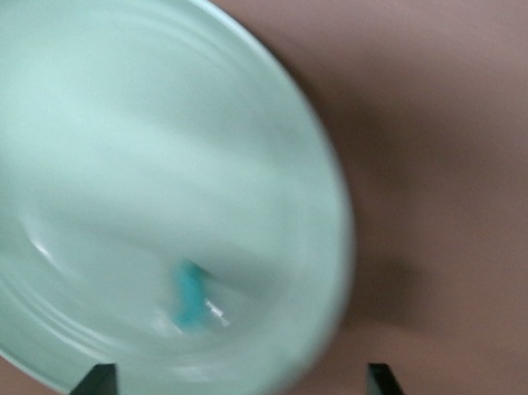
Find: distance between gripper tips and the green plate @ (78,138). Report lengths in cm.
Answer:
11.8 cm
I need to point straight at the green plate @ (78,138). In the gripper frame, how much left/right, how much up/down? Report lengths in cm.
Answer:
left 7.1 cm and up 9.1 cm
